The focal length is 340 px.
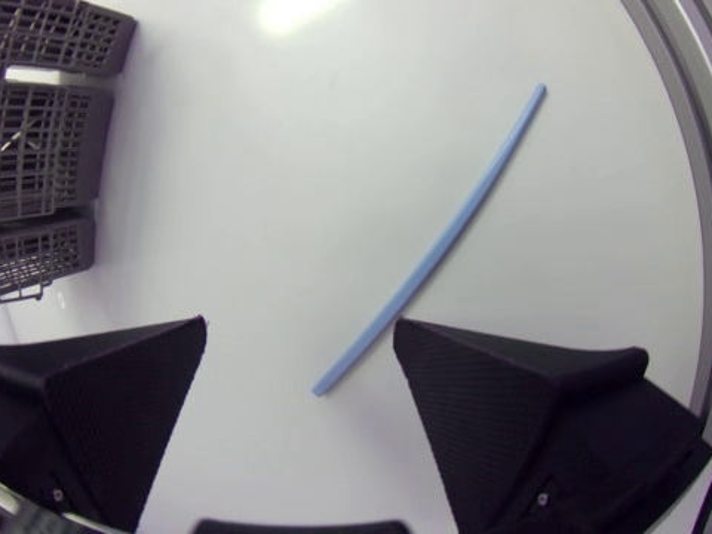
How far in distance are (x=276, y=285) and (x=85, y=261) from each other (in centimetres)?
18.2

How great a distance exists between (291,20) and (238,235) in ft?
0.379

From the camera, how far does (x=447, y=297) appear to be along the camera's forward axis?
0.142 meters

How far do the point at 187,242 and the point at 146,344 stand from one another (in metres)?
0.131

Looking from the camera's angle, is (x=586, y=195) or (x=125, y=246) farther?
(x=125, y=246)

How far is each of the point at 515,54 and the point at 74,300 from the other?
0.391 m

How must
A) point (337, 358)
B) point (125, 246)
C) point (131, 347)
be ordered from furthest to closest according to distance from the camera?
point (125, 246) > point (337, 358) > point (131, 347)

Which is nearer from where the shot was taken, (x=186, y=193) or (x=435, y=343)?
(x=435, y=343)

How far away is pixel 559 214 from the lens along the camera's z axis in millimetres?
120

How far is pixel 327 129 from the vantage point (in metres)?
0.140

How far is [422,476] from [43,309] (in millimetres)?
454

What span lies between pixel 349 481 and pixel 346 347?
0.326ft

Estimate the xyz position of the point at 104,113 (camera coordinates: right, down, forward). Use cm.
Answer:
(-17.8, -11.1, 17.4)

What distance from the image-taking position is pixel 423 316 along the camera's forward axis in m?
0.147

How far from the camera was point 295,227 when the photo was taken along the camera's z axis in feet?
0.511

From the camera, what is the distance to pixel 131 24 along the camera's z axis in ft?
0.505

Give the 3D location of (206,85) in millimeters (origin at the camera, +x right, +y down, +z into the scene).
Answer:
(-79, -100, 152)

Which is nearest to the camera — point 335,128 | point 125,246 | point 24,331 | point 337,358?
point 335,128

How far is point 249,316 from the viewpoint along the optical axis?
0.176m

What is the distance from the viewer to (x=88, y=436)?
4.0cm

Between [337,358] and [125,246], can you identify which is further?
[125,246]

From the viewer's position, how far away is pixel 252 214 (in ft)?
0.528

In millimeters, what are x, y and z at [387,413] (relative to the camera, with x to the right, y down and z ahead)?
(19, 76, 164)
